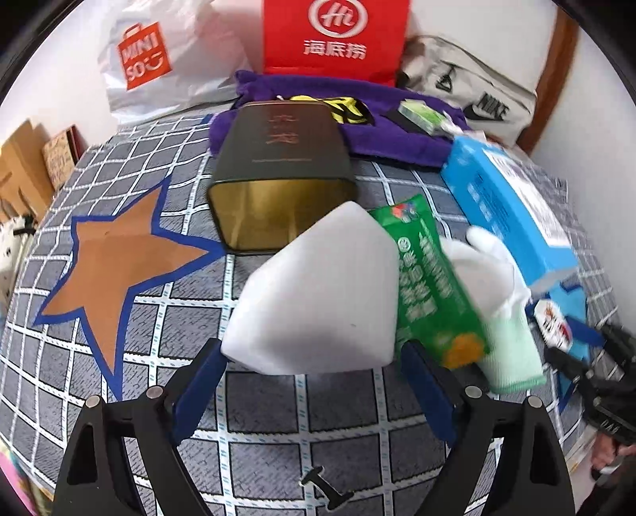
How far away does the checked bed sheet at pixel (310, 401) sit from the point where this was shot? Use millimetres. 114 millimeters
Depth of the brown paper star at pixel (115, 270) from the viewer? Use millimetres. 140 millimeters
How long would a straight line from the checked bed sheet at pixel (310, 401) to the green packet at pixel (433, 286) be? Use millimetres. 89 millimeters
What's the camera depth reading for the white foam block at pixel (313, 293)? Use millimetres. 83 millimeters
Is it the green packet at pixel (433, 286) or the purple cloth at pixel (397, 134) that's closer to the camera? the green packet
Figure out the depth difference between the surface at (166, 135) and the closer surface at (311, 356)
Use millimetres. 151 millimeters
